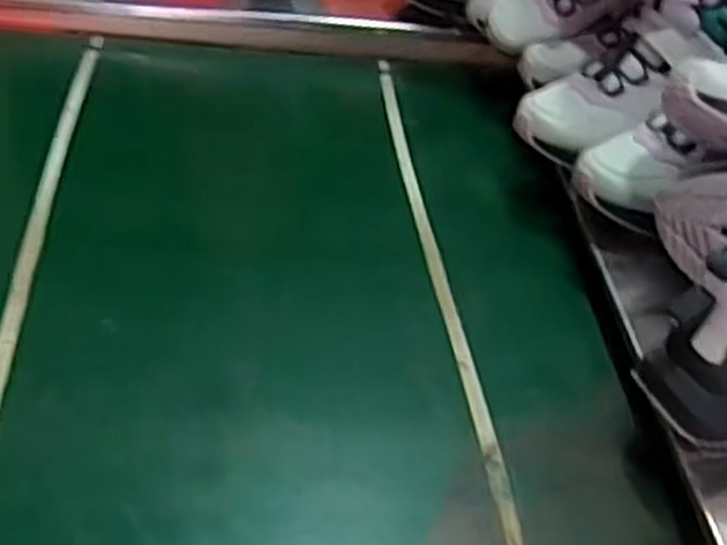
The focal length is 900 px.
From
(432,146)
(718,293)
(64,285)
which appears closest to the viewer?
(718,293)

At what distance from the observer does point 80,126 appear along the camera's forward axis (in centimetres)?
83.4

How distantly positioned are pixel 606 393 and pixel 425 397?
0.13 m

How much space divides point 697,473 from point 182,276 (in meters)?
0.38

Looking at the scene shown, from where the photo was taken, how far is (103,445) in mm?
546

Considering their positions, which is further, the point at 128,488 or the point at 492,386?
the point at 492,386

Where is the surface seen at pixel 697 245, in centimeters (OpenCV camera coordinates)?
(23.7, -1.9, 63.1)

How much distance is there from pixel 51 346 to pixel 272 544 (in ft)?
0.69

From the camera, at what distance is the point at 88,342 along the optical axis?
607 mm

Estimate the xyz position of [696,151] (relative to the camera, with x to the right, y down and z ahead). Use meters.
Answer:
(0.262, -0.094, 0.700)

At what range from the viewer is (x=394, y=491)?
540mm

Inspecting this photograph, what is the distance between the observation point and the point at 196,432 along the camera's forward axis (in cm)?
56.5

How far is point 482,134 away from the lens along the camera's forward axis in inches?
39.45

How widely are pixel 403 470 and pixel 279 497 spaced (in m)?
0.08

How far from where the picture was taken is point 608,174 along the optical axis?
68.9 cm

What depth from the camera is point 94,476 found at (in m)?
0.53

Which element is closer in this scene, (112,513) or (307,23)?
(112,513)

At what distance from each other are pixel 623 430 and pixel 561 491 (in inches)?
3.00

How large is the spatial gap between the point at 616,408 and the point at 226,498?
0.886 feet

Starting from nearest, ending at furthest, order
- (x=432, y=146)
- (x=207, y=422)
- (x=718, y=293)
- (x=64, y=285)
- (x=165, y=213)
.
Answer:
(x=718, y=293), (x=207, y=422), (x=64, y=285), (x=165, y=213), (x=432, y=146)

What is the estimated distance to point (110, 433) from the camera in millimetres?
554

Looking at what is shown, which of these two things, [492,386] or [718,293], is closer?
[718,293]

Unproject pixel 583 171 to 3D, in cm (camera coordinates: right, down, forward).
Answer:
(17.4, -7.9, 70.7)
